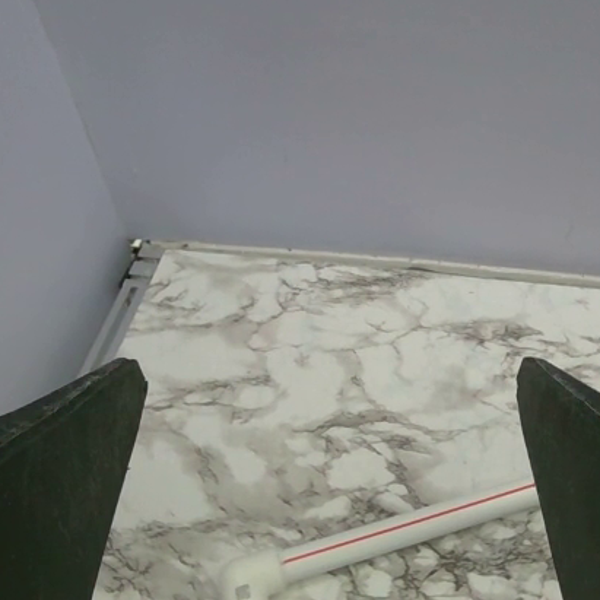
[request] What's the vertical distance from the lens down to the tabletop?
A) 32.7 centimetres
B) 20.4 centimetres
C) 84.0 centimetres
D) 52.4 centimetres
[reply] D
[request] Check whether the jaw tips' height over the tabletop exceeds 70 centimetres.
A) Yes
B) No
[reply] B
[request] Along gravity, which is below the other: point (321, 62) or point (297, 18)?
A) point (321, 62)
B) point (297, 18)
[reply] A
